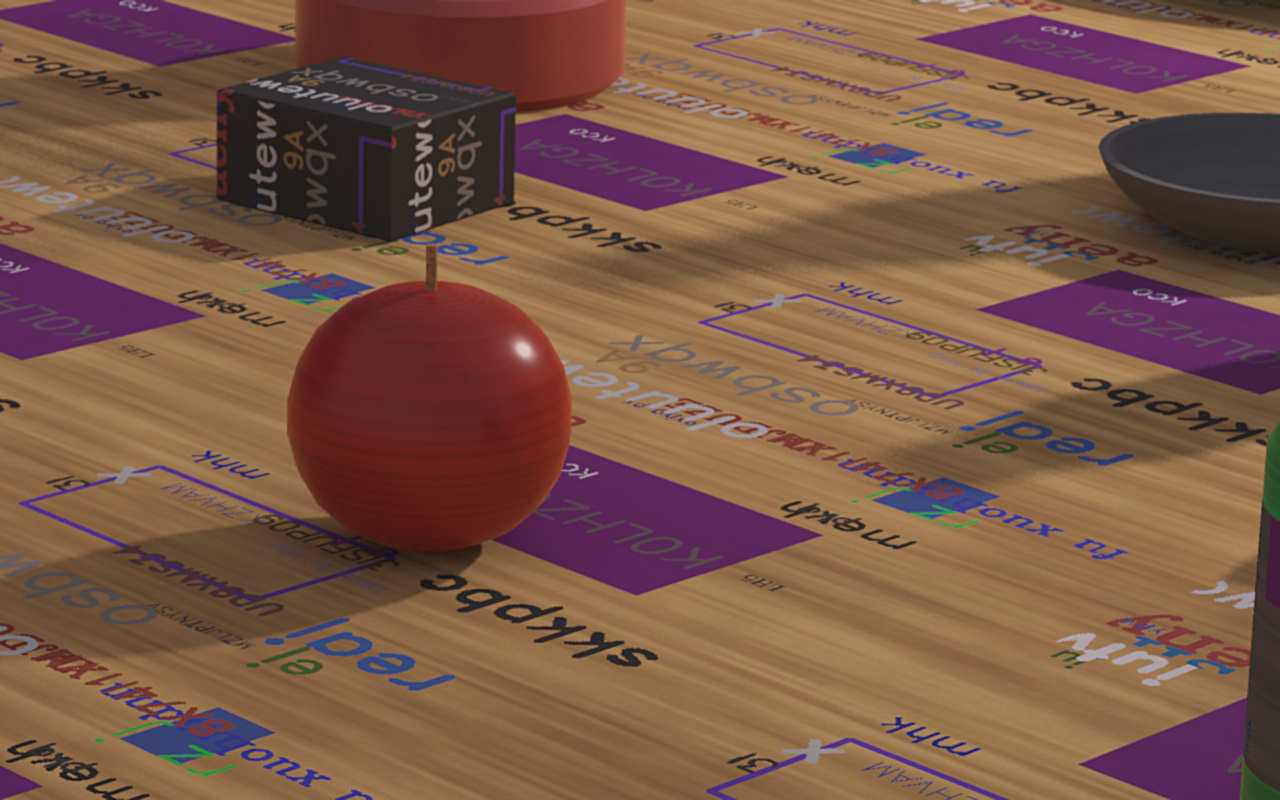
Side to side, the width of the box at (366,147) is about 85 mm.
